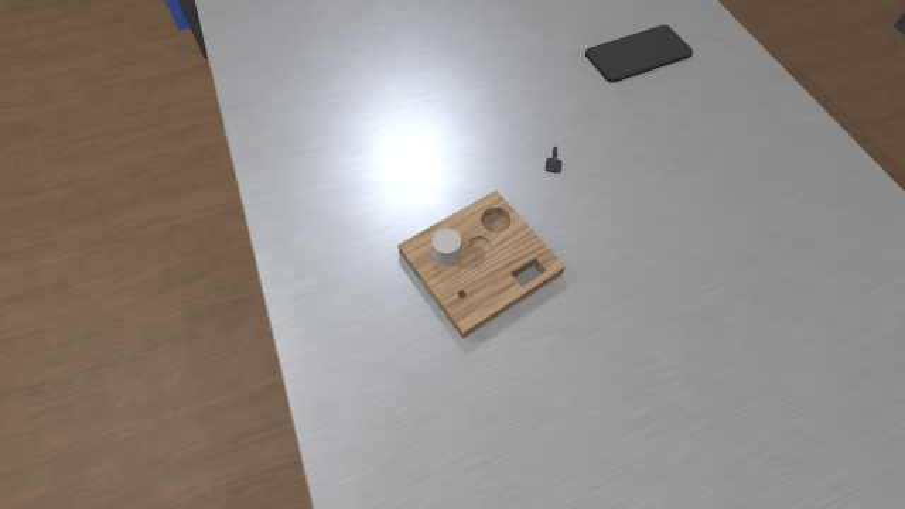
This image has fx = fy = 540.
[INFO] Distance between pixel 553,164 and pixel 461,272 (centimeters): 20.4 centimetres
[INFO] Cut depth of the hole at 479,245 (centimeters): 0.4 centimetres
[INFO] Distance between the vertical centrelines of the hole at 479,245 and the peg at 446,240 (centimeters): 3.9 centimetres
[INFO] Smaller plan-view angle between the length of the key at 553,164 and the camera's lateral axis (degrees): 78 deg
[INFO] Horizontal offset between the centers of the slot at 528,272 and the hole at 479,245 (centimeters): 6.3 centimetres
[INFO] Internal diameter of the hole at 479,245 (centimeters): 2.5 centimetres
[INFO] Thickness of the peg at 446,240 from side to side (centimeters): 3.2 centimetres
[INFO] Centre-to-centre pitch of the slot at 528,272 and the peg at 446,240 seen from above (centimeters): 9.4 centimetres
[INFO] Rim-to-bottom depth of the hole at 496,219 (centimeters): 1.3 centimetres
